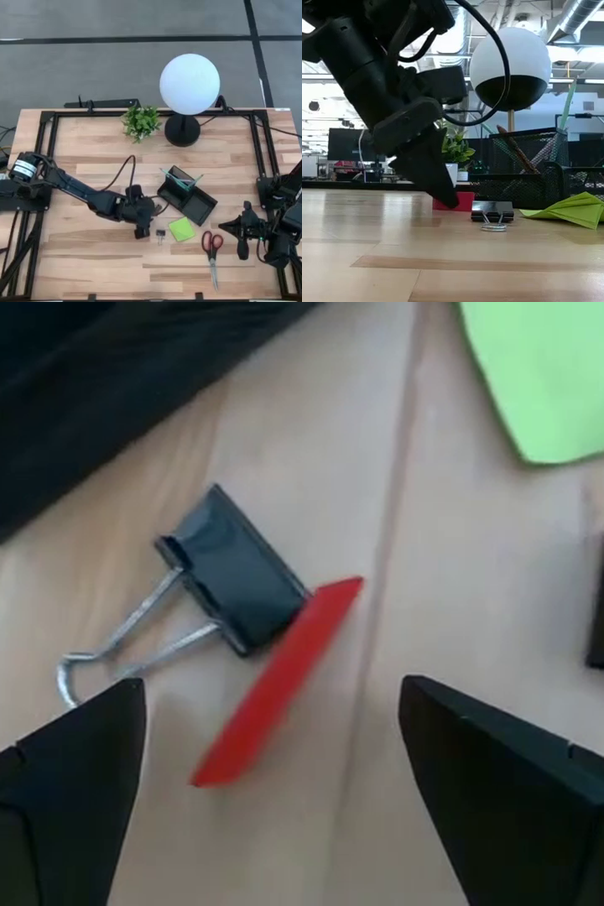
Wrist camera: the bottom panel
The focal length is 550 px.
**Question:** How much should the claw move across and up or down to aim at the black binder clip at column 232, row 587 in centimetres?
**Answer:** 0.9 left / 1.9 up

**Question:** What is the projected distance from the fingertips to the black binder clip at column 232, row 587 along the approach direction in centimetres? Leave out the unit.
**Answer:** 1.8

